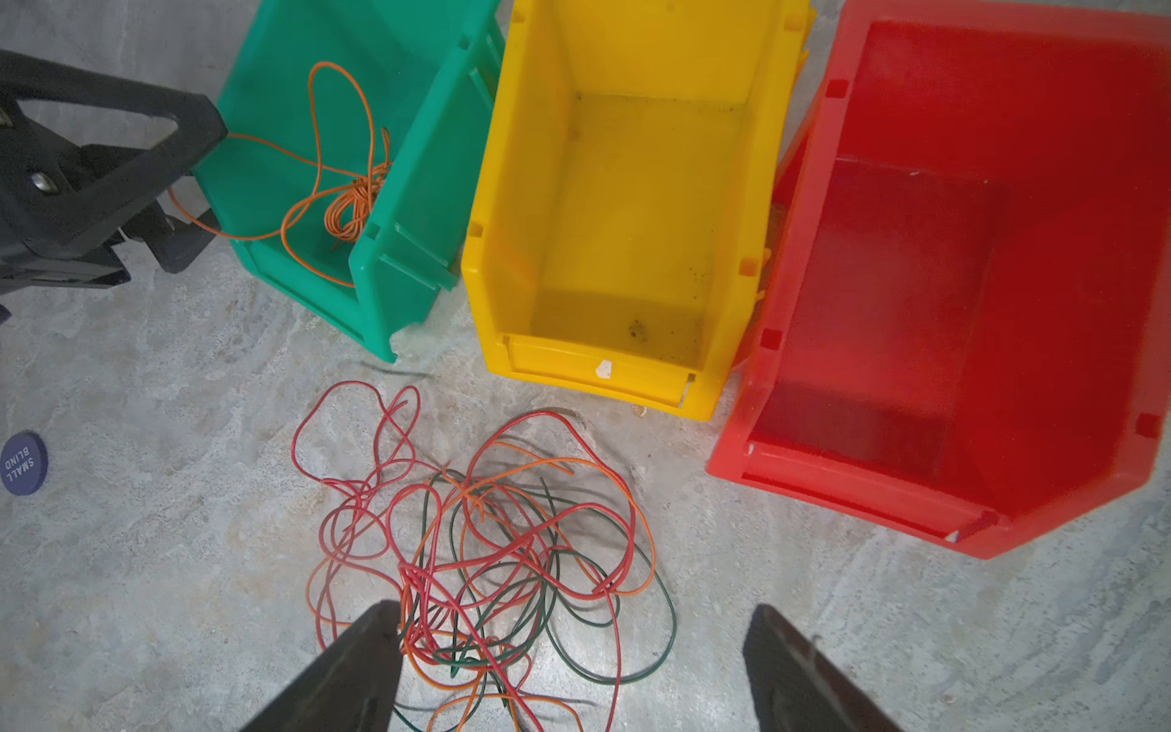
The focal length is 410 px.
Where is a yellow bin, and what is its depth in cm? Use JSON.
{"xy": [615, 245], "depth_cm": 24.6}
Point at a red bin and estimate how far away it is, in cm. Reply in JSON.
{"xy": [957, 382], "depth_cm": 20.9}
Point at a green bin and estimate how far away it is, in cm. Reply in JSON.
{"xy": [421, 54], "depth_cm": 26.5}
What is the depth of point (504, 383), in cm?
26.2
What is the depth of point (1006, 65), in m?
0.153
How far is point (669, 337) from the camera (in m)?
0.238
